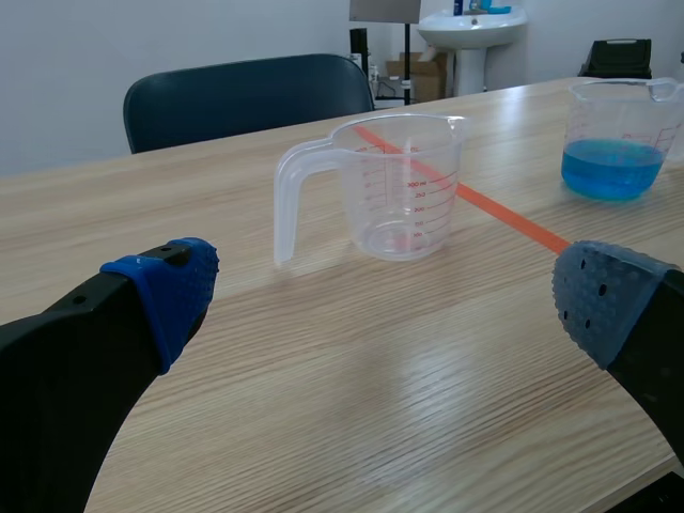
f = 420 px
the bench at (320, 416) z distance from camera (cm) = 20.4
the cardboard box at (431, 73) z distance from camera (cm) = 240.6
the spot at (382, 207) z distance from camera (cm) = 28.2
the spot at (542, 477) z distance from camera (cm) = 17.2
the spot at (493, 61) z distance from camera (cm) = 220.6
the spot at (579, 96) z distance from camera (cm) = 35.0
